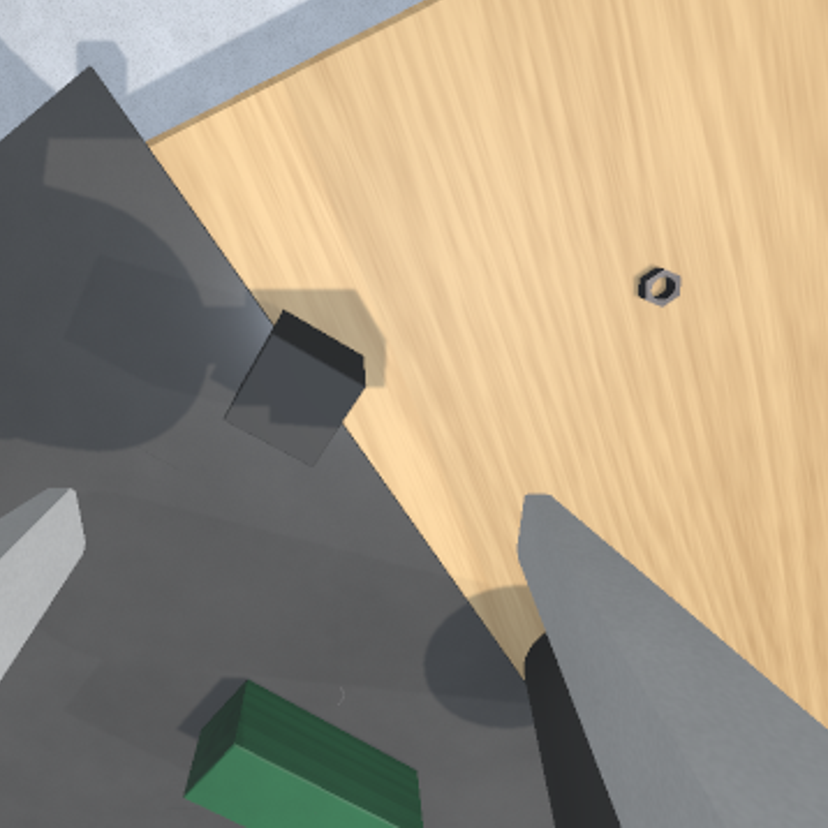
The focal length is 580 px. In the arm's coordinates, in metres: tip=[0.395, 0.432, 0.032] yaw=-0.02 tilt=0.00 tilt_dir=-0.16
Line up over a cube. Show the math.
Cube: pixel (299, 389)
Going straight down, the gripper lands at: (313, 420)
Offset right in the picture ~ -0.004 m
Offset up in the picture ~ 0.008 m
Picture right, in the arm's axes = (cos(yaw), sin(yaw)) = (cos(-0.02), sin(-0.02)) = (1.000, -0.020)
Picture up, in the arm's axes = (-sin(yaw), cos(yaw)) = (0.020, 1.000)
Move = offset right * picture right + offset up * picture up = -0.004 * (1.000, -0.020) + 0.008 * (0.020, 1.000) = (-0.004, 0.008) m
Goal = tip + move = (0.395, 0.432) + (-0.004, 0.008) = (0.391, 0.440) m
Length of the move = sqrt((-0.004)**2 + 0.008**2) = 0.009 m
Lined up already (within 0.02 m)? 0.009 < 0.02, so yes
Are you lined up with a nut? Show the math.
Nut: pixel (667, 292)
Going straight down, the gripper lands at: (313, 420)
Offset right in the picture ~ 0.102 m
Offset up in the picture ~ 0.029 m
Picture right, in the arm's axes = (cos(yaw), sin(yaw)) = (cos(-0.02), sin(-0.02)) = (1.000, -0.020)
Picture up, in the arm's axes = (-sin(yaw), cos(yaw)) = (0.020, 1.000)
Move = offset right * picture right + offset up * picture up = 0.102 * (1.000, -0.020) + 0.029 * (0.020, 1.000) = (0.103, 0.027) m
Goal = tip + move = (0.395, 0.432) + (0.103, 0.027) = (0.498, 0.459) m
Length of the move = sqrt(0.103**2 + 0.027**2) = 0.106 m
Lined up (within 0.02 m)? 0.106 >= 0.02, so no
